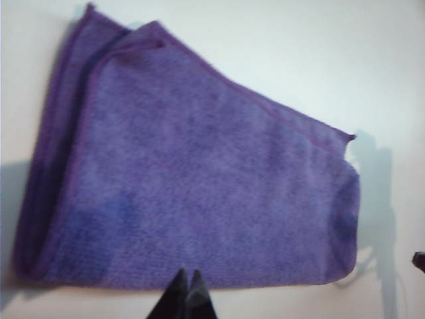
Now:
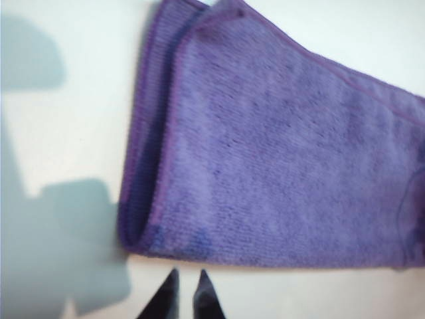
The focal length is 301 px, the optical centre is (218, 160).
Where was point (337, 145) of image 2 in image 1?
[259, 170]
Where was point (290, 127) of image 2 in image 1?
[213, 151]
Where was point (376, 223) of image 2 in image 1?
[294, 243]
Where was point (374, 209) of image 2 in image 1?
[291, 229]
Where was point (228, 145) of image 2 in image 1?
[147, 168]
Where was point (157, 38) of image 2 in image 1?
[72, 58]
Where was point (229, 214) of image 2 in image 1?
[141, 239]
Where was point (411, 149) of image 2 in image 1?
[327, 175]
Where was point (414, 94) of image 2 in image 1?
[332, 127]
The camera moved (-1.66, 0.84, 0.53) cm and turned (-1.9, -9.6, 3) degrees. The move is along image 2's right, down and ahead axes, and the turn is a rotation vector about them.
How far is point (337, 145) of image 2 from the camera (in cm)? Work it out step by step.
Match in image 1: (259, 170)
Lens distortion: small
With the camera's turn undone = (259, 170) rotated by (1.9, 9.6, -3) degrees = (312, 157)
Disparity in x = 312 − 337 = -25 px
Pixels from centre = 312 − 218 = 94 px
Depth = (focal length × move right − pixels from centre × move ahead) / disparity = (301 × (-1.66) − 94 × 0.53) / (-25) = (-499.66 − 49.82) / (-25) = -549.48 / (-25) = 22.0 cm
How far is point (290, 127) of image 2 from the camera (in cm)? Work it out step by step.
Match in image 1: (213, 151)
Lens distortion: small
With the camera's turn undone = (213, 151) rotated by (1.9, 9.6, -3) degrees = (263, 140)
Disparity in x = 263 − 290 = -27 px
Pixels from centre = 263 − 218 = 45 px
Depth = (focal length × move right − pixels from centre × move ahead) / disparity = (301 × (-1.66) − 45 × 0.53) / (-27) = (-499.66 − 23.85) / (-27) = -523.51 / (-27) = 19.4 cm
